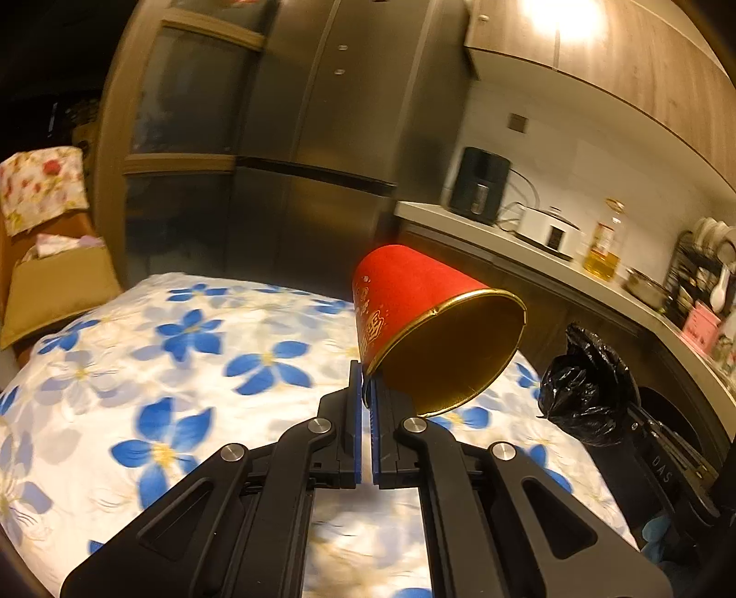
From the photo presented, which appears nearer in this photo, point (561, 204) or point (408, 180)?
point (408, 180)

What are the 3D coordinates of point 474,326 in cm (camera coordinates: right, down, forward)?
(5.7, 1.4, 14.3)

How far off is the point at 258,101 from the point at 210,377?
1.104 metres

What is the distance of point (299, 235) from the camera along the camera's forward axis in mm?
945

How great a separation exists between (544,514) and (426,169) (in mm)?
1111

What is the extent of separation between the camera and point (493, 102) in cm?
105.7

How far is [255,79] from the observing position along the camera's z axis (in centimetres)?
84.7

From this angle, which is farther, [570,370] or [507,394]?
[507,394]

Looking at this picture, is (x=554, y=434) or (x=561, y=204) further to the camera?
(x=561, y=204)

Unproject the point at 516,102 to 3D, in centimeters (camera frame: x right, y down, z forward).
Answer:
(74.3, -97.9, 100.1)

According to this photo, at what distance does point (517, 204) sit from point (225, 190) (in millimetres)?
1297

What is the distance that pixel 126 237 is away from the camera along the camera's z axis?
2.536 ft

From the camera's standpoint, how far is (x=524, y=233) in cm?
96.6

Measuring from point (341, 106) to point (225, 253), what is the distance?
2.673 feet

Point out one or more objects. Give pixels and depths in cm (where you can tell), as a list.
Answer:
- cardboard box (55, 285)
- red paper cup (405, 295): 11.8 cm

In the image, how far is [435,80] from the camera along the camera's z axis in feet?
2.359

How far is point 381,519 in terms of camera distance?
17.1cm

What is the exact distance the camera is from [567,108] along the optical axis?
2.884ft
